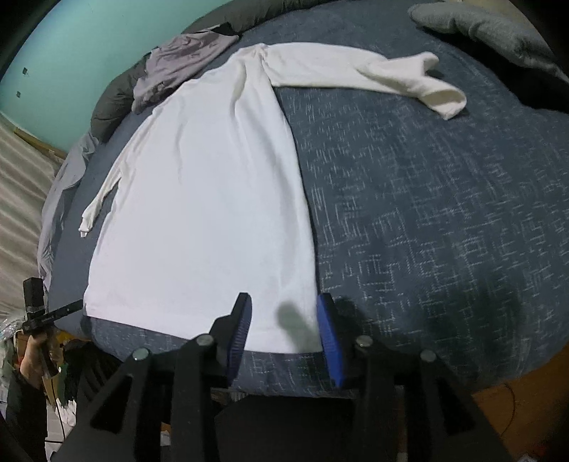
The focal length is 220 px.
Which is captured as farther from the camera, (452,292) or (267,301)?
(267,301)

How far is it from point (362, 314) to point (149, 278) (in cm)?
25.3

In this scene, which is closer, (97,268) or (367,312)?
(367,312)

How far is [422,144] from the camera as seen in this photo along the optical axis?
0.14m

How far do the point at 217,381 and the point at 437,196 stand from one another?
170 millimetres

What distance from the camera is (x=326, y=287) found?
14.2cm

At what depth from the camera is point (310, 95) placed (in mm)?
241

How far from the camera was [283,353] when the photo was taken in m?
0.14

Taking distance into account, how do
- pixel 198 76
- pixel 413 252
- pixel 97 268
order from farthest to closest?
pixel 198 76 > pixel 97 268 > pixel 413 252

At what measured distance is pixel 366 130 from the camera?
177 millimetres

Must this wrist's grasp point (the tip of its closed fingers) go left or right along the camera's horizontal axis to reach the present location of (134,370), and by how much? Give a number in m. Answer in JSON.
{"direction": "left", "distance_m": 0.054}

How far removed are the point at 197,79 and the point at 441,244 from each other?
691 mm

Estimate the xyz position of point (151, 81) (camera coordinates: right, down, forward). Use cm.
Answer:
(-51.0, -61.9, 54.7)

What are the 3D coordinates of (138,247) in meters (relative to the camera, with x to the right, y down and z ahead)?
(-0.222, 0.007, 0.281)

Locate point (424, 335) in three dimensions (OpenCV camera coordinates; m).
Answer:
(0.083, 0.055, 0.101)

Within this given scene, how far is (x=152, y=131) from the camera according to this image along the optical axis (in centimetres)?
44.8

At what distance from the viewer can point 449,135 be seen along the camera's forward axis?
0.14 m

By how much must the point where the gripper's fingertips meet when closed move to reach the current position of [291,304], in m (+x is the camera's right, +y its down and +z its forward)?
(0.004, 0.007, 0.021)

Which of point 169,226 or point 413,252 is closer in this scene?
point 413,252

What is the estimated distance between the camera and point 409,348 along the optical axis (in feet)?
0.34

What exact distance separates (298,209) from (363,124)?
11.2 cm

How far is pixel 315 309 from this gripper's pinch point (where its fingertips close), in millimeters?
24

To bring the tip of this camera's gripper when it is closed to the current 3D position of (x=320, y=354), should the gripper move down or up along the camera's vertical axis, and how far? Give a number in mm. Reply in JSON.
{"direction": "down", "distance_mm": 37}

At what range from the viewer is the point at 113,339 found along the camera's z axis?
250 mm

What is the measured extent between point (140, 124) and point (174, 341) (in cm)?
75.6

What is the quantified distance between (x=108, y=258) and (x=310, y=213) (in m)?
0.41

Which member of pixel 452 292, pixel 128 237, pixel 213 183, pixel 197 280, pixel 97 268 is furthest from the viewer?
pixel 97 268
